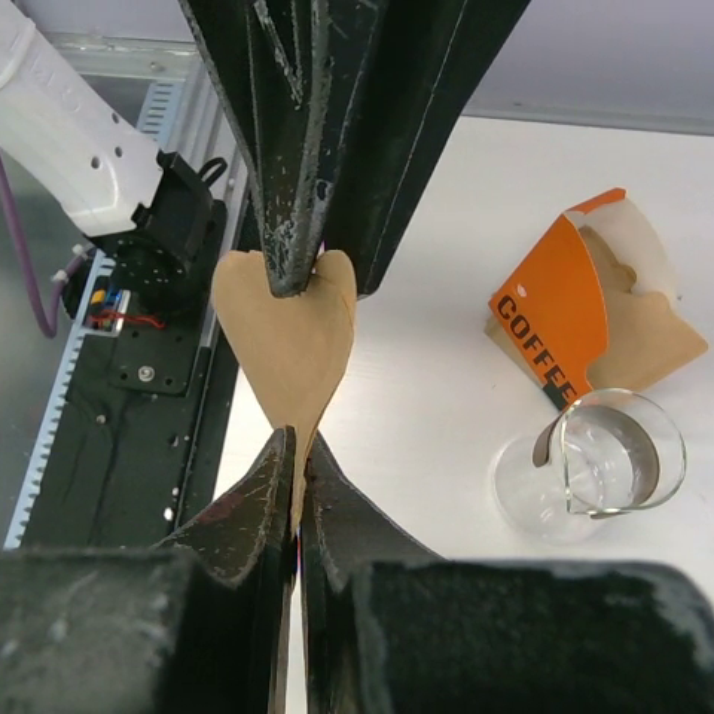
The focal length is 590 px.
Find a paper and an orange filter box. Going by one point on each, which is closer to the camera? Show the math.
Paper: at (290, 342), depth ≈ 14.3 cm
Orange filter box: at (585, 319), depth ≈ 41.1 cm
Depths: 14.3 < 41.1
Answer: paper
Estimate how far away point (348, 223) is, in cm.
11.9
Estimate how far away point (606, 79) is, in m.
0.610
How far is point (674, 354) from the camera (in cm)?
41.3
